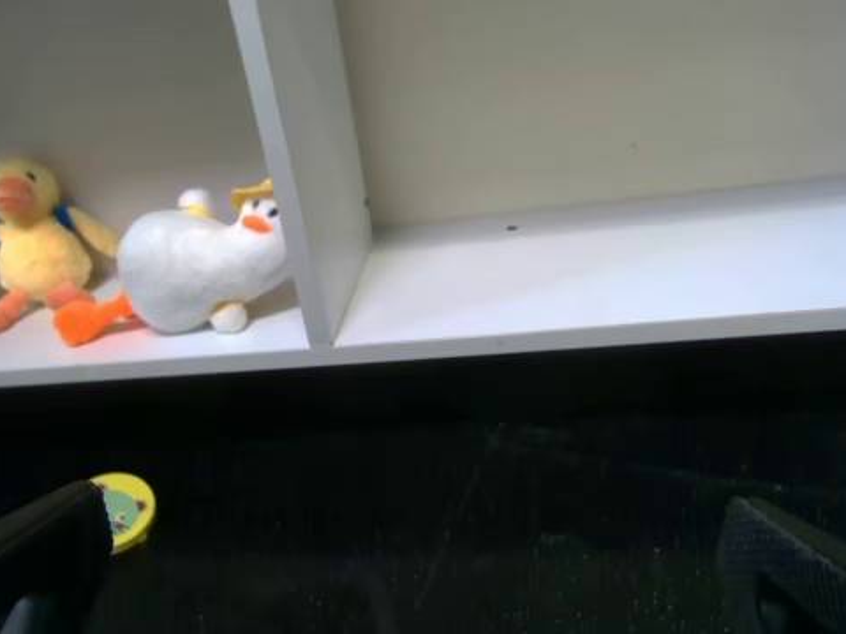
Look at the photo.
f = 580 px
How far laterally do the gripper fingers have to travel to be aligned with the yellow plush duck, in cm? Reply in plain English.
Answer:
26.4 cm to the left to line up with the yellow plush duck.
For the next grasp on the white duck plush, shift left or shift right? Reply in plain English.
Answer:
I'm going with left.
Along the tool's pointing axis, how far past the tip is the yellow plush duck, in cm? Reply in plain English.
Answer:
Looks like 32.4 cm.
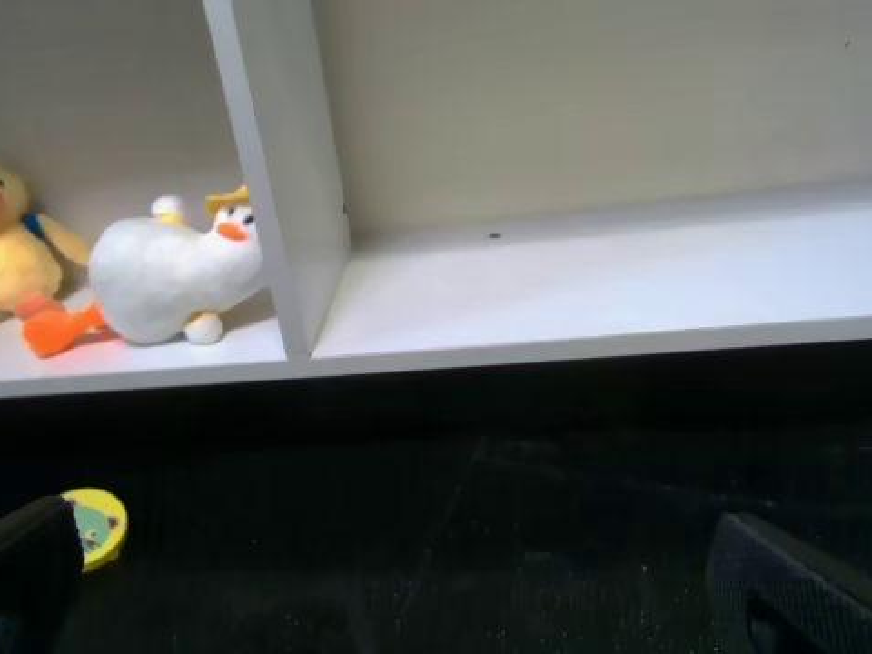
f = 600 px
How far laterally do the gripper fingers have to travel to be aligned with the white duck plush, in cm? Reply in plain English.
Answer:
11.4 cm to the left to line up with the white duck plush.
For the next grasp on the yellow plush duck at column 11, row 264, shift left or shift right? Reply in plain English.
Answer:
I'm going with left.
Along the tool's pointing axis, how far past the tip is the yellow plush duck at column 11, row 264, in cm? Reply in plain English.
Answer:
Looks like 32.0 cm.
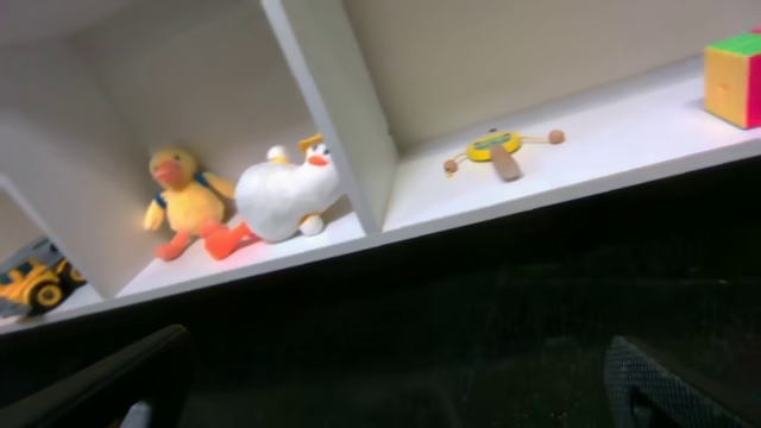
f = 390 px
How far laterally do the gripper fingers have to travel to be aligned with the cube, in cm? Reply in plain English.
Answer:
23.1 cm to the right to line up with the cube.
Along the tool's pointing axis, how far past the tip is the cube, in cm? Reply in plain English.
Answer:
Looks like 20.9 cm.
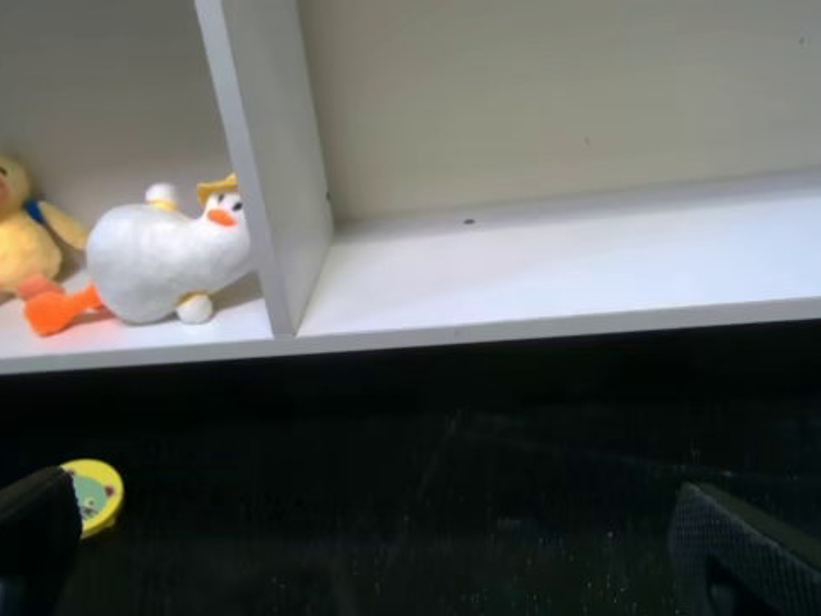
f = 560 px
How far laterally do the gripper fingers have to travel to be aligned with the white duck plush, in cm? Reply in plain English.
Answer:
11.3 cm to the left to line up with the white duck plush.
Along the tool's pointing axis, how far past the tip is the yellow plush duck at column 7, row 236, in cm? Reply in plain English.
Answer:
Looks like 32.4 cm.
